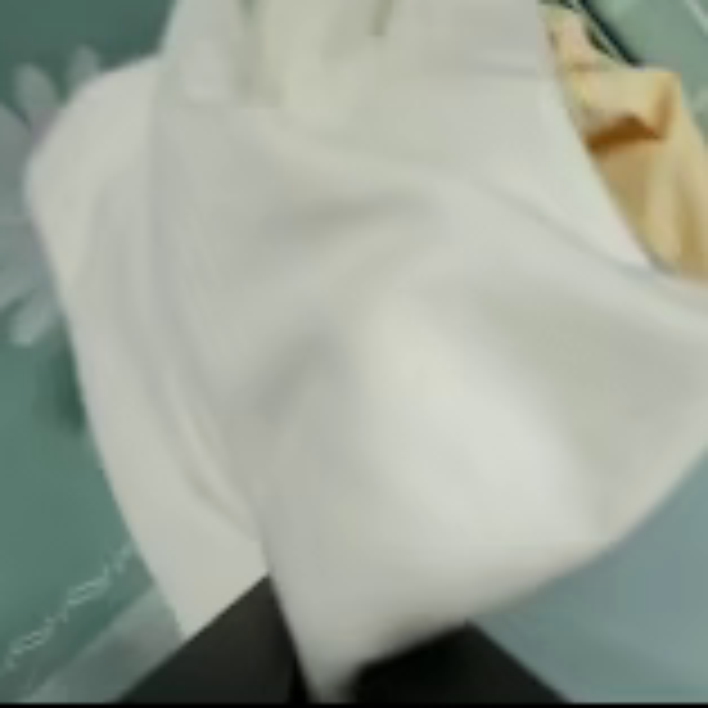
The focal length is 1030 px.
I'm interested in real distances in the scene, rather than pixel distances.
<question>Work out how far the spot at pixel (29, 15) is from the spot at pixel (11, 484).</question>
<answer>18.8 centimetres</answer>
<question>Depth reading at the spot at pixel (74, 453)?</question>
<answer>42.5 centimetres</answer>
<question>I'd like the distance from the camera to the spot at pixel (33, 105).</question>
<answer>40.1 centimetres</answer>
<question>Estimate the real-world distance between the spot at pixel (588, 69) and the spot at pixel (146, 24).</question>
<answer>17.6 centimetres</answer>
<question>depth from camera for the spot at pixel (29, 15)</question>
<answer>39.5 centimetres</answer>
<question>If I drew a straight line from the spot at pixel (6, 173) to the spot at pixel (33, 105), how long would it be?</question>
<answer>2.9 centimetres</answer>
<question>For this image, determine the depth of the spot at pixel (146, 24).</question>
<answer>39.5 centimetres</answer>
